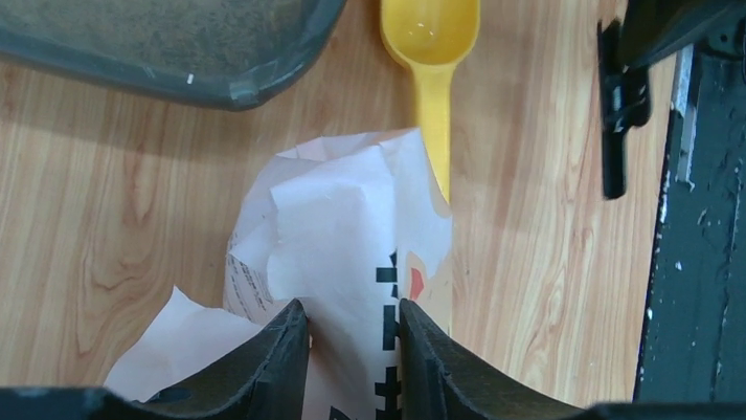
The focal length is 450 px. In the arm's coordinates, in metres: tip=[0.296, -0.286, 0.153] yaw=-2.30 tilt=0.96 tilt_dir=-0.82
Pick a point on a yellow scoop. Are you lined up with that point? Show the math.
Yellow scoop: at (428, 26)
Going straight down, the gripper lands at: (353, 308)
Gap right in the picture ≈ 0.058 m
Gap up in the picture ≈ 0.167 m
Picture right, in the arm's axes = (cos(yaw), sin(yaw)) = (cos(-2.30), sin(-2.30)) = (-0.666, -0.746)
Picture up, in the arm's axes = (-sin(yaw), cos(yaw)) = (0.746, -0.666)
Move = gap right × picture right + gap up × picture up = 0.058 × (-0.666, -0.746) + 0.167 × (0.746, -0.666) = (0.086, -0.154) m
New position = tip + move = (0.296, -0.286) + (0.086, -0.154) = (0.382, -0.440) m
Length of the move = √(0.086² + (-0.154)²) = 0.176 m
Lined up (within 0.02 m)? 0.176 ≥ 0.02, so no
